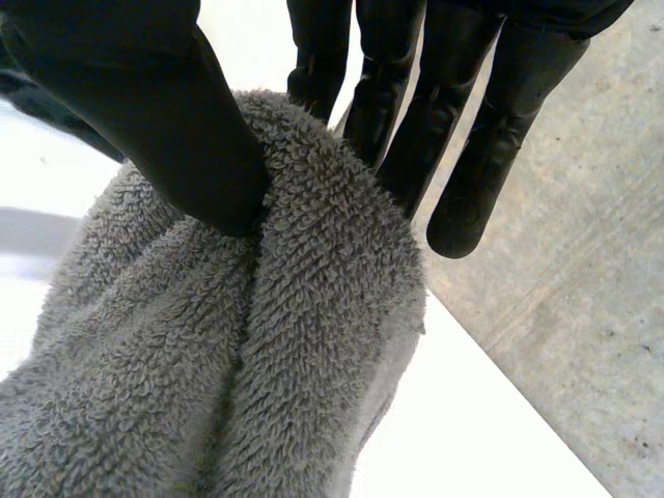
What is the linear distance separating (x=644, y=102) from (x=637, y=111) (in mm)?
13

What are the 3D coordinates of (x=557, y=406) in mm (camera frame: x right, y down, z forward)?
(324, 227, 573)

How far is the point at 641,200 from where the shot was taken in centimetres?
53.0

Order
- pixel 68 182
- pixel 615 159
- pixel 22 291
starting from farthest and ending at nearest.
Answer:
pixel 615 159 > pixel 68 182 > pixel 22 291

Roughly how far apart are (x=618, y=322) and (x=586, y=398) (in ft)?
0.372

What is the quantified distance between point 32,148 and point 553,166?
680mm

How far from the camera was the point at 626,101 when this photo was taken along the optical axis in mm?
554

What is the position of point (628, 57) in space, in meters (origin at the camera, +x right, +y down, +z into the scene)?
(0.412, -0.259, 0.557)

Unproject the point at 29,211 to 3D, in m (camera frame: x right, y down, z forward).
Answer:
(-0.271, -0.031, 0.367)

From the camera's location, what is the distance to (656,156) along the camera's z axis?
524 millimetres

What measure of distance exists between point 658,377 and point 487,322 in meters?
0.223

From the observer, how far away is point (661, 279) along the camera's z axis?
50.7cm

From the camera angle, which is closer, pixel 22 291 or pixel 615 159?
pixel 22 291

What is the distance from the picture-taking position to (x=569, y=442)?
557 millimetres

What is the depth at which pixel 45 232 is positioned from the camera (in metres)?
0.360

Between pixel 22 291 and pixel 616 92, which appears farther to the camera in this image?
pixel 616 92

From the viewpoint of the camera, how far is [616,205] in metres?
0.549

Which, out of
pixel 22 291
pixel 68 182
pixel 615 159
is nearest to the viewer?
pixel 22 291

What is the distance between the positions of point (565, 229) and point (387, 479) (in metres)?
0.446

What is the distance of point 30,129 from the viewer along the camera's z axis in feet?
1.514

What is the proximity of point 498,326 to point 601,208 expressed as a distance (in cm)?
22.6

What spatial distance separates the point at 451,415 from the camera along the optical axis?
0.461 meters

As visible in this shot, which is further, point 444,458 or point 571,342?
point 571,342
